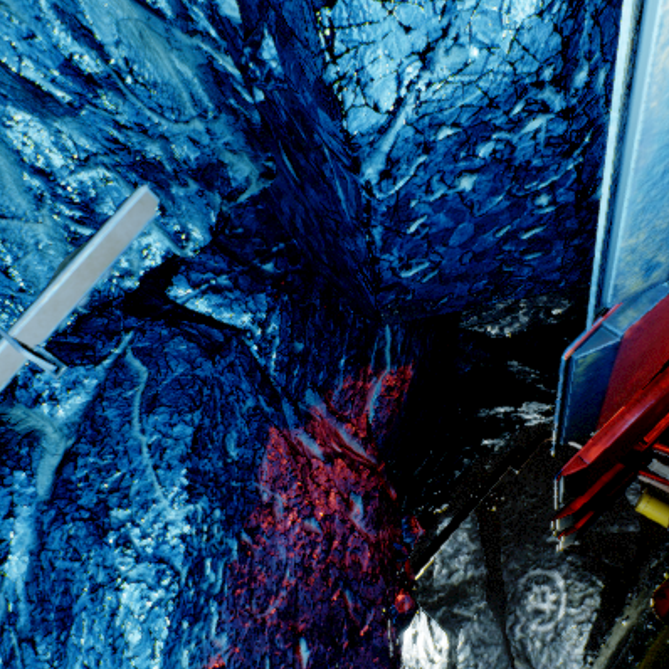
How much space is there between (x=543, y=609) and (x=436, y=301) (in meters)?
16.2

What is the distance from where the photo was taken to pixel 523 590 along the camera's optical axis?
1549 centimetres

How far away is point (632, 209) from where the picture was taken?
1887 mm

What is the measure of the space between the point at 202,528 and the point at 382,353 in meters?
1.60

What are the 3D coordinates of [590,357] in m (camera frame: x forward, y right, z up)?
(3.30, 1.67, -0.15)

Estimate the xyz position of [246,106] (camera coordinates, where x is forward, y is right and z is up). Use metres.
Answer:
(2.13, -0.30, 0.80)

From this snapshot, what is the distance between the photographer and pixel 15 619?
5.94 feet

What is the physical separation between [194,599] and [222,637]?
193 millimetres

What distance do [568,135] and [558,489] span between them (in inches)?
218

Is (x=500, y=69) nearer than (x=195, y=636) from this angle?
Yes

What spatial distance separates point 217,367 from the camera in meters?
2.37

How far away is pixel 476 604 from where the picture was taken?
15.3 metres

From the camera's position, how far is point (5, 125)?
2040 mm

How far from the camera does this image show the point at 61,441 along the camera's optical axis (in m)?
2.15

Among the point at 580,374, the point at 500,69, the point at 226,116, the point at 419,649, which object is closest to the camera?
the point at 500,69

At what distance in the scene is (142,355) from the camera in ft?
7.59

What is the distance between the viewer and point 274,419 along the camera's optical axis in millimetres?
2533

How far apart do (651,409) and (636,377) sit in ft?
6.61

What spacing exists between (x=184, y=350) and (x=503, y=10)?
166cm

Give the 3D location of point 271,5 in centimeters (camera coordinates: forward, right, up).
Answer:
(149, -14, 80)

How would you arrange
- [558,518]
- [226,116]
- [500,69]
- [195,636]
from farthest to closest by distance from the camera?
[558,518] → [226,116] → [195,636] → [500,69]

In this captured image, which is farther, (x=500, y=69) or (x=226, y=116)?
(x=226, y=116)

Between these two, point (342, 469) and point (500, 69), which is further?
point (342, 469)
